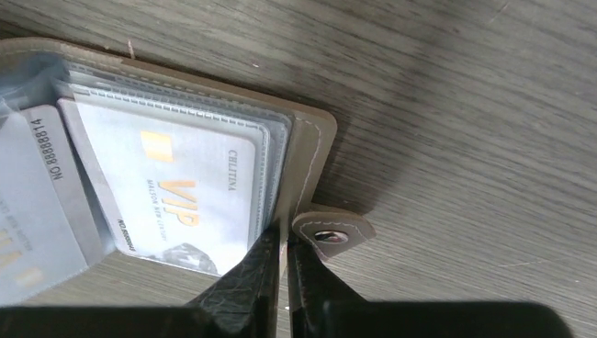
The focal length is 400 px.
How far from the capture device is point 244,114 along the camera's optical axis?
0.107 metres

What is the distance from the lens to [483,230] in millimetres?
132

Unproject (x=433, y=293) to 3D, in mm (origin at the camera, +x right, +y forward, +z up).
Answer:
(58, 168, -53)

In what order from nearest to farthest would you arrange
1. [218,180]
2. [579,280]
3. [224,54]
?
[224,54]
[218,180]
[579,280]

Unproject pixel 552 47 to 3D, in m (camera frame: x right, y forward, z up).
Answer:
(0.052, 0.084, 0.025)

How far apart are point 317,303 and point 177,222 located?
79mm

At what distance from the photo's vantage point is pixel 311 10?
0.086 meters

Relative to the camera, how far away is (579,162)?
0.105 metres

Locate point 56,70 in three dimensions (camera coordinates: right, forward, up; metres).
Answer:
(-0.063, 0.103, 0.026)

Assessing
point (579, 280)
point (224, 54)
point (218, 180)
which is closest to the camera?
point (224, 54)

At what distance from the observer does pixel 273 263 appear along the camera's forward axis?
116 millimetres

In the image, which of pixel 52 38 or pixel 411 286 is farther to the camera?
pixel 411 286

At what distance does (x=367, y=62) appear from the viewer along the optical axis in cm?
9.3

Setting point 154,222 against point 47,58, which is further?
point 154,222

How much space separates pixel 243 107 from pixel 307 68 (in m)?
0.021

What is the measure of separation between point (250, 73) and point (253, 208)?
0.049 m

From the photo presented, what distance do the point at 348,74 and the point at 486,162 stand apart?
4.7 centimetres

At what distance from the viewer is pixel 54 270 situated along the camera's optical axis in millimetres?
139

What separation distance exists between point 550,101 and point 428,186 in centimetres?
3.9

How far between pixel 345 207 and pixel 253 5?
0.072 metres

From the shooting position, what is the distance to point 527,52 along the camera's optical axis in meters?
0.085

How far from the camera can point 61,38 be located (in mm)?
101

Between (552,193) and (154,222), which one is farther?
(154,222)
